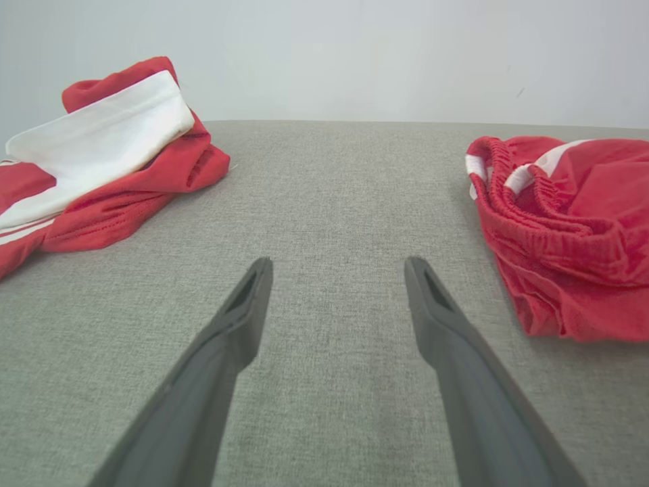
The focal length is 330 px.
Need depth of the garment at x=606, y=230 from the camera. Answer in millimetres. 149
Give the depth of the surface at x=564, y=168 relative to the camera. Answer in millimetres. 200
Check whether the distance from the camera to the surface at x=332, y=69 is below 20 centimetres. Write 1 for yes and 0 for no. 0
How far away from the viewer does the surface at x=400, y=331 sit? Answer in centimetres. 17.3
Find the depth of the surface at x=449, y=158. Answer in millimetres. 305
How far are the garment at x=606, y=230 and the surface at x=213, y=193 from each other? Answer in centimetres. 26.7
